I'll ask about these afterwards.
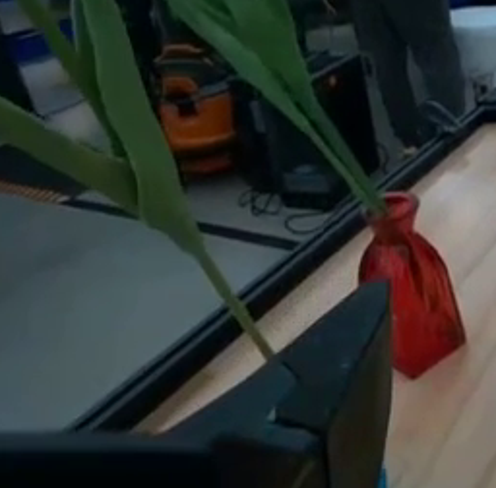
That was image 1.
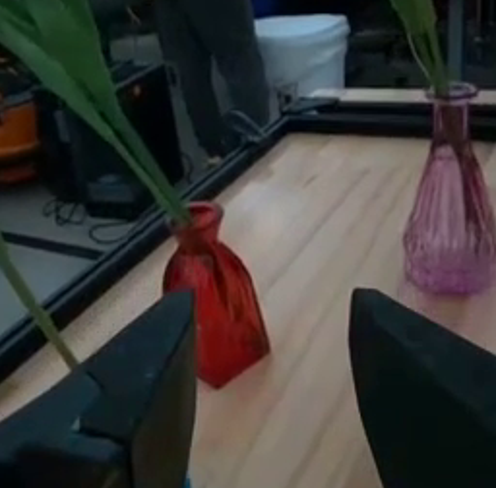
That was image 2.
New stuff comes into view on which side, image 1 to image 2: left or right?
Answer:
right
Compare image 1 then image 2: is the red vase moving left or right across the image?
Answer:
left
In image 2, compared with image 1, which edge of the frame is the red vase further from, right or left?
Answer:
right
